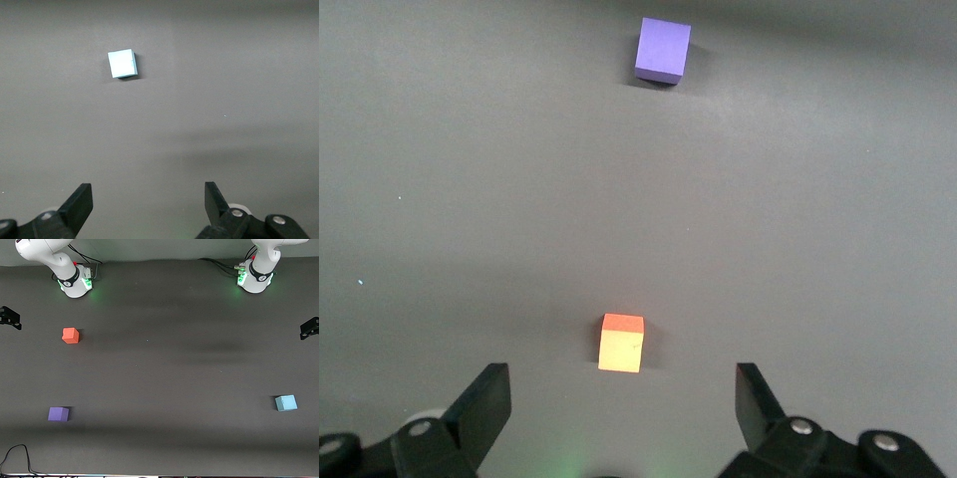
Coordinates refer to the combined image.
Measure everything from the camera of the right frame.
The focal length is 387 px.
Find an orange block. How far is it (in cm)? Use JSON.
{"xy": [621, 344], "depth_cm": 55.6}
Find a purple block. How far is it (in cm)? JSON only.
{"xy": [663, 49], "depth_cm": 48.0}
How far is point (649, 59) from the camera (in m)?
0.48
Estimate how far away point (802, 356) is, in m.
0.63
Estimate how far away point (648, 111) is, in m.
0.55
